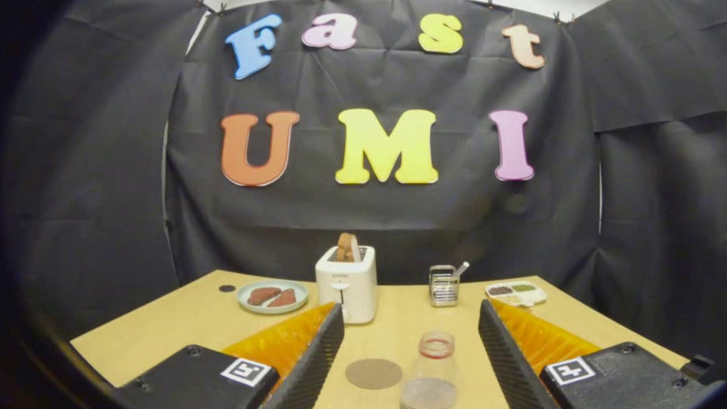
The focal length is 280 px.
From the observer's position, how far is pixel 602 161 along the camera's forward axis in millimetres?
843

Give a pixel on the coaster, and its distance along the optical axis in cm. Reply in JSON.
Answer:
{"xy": [373, 373], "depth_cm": 37.1}

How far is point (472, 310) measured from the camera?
588mm

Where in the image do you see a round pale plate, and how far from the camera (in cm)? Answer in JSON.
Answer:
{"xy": [273, 295], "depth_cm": 68.0}

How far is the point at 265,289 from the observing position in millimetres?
710

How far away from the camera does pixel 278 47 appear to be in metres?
0.96

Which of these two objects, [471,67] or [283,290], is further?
[471,67]

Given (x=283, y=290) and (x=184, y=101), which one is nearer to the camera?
(x=283, y=290)

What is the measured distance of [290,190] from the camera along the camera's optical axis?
3.079ft

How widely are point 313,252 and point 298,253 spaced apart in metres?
0.06

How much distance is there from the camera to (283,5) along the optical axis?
0.96m

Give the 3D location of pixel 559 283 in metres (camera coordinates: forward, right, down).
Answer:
(0.887, 0.769, 0.379)

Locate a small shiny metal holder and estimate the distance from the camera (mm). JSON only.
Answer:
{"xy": [444, 285], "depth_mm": 660}

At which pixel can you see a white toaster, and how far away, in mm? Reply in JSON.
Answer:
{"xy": [348, 283], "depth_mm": 563}

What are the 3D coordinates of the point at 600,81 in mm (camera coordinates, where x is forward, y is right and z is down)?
(771, 998, -620)

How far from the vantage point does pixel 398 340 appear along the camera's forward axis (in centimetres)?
48.1

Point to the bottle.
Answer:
[427, 389]

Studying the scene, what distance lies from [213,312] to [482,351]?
599 millimetres

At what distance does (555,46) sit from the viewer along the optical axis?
0.86 m

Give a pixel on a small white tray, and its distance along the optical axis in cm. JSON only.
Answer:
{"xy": [516, 293], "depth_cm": 65.1}

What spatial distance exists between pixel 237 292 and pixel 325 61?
0.95m

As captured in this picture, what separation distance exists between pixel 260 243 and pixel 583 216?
1239 millimetres
